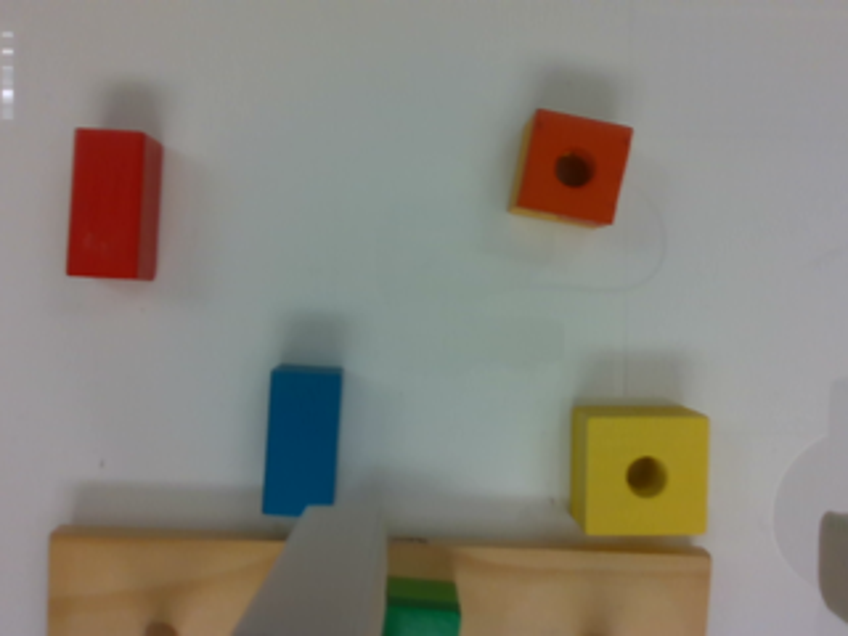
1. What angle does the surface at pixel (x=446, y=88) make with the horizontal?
0°
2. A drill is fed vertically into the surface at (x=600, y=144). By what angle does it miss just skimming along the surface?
88°
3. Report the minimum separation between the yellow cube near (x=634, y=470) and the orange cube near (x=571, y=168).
78mm
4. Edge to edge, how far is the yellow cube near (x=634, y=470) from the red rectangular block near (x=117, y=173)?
188mm
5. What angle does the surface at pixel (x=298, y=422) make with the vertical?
89°
